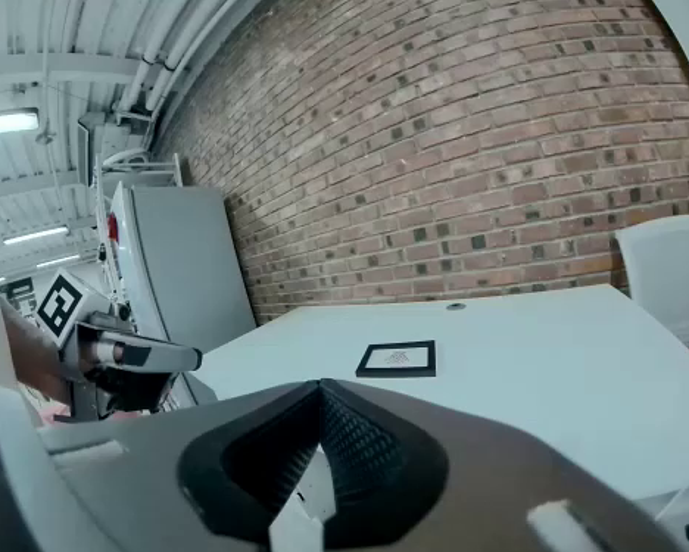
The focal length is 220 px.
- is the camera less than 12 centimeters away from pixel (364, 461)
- yes
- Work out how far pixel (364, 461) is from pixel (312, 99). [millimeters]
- 1085 millimeters
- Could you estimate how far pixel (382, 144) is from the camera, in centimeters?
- 70.9 centimeters
